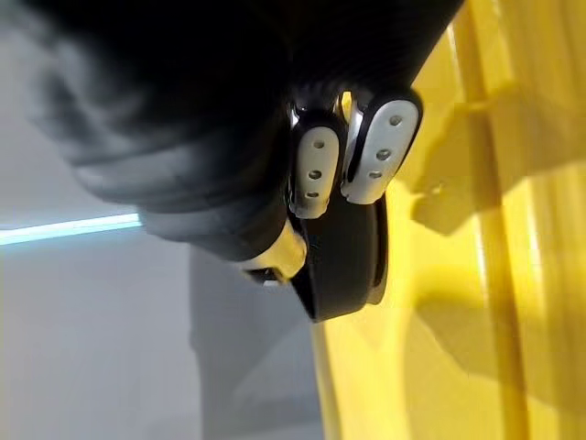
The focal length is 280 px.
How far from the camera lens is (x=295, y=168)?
0.10 m

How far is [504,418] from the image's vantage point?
0.12 meters

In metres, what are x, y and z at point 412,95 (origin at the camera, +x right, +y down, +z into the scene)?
(0.037, -0.039, 0.080)

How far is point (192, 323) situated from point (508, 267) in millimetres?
818

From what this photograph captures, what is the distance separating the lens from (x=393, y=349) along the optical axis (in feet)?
0.72

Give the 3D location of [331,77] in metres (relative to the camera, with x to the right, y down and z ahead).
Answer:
(0.013, -0.040, 0.073)

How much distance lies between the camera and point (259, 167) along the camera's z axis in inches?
2.50

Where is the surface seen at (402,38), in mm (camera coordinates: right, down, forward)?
(27, -44, 63)

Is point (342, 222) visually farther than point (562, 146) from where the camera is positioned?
Yes

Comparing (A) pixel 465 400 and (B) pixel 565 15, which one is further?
(A) pixel 465 400

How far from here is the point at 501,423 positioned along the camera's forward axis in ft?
0.42

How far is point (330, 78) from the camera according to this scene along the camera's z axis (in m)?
0.07

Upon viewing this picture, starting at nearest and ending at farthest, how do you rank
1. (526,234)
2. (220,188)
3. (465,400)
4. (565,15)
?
(220,188) < (565,15) < (526,234) < (465,400)

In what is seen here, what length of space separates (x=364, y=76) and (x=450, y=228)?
0.336 feet

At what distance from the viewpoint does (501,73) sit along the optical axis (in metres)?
0.11

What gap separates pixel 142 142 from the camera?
0.160ft

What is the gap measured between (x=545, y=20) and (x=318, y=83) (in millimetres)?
83

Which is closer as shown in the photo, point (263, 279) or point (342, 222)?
point (263, 279)

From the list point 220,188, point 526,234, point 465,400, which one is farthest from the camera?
point 465,400

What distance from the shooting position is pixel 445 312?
155 mm

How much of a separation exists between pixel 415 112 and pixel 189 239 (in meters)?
0.08

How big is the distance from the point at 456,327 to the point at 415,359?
0.06 m

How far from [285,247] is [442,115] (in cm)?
10.6
